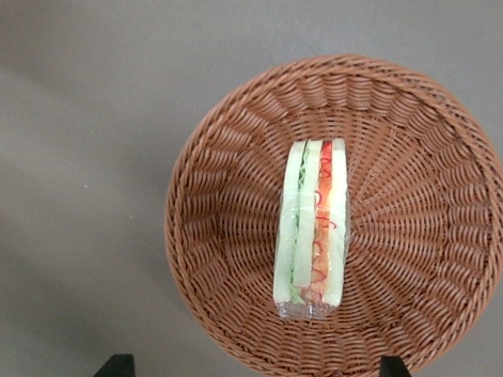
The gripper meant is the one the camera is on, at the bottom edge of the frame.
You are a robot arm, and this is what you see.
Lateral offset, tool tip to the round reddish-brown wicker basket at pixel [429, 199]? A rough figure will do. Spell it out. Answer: one hundred forty-two millimetres to the right
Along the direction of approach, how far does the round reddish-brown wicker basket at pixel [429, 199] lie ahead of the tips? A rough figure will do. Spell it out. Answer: two hundred twenty-nine millimetres
